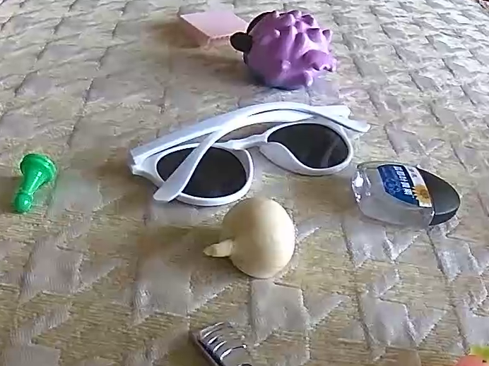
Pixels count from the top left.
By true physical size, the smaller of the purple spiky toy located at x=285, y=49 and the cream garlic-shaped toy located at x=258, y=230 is the cream garlic-shaped toy.
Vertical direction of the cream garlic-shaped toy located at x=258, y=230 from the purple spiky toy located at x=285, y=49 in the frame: down
